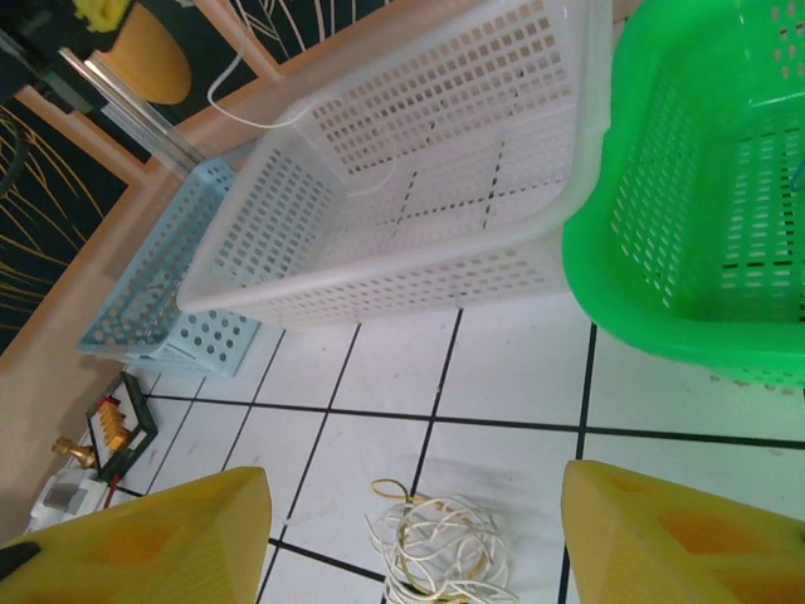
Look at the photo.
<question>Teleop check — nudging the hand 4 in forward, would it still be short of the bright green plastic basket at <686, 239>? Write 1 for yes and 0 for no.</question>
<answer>1</answer>
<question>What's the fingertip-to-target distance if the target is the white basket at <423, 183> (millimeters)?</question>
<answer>approx 425 mm</answer>
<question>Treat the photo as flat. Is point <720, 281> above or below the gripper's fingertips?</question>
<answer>In the photo, point <720, 281> is above the gripper's fingertips.</answer>
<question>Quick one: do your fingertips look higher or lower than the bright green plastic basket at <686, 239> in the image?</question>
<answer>In the image, the fingertips appear lower than the bright green plastic basket at <686, 239>.</answer>
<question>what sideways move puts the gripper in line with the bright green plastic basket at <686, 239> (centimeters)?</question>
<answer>Roughly 15.9 cm right for the bright green plastic basket at <686, 239>.</answer>
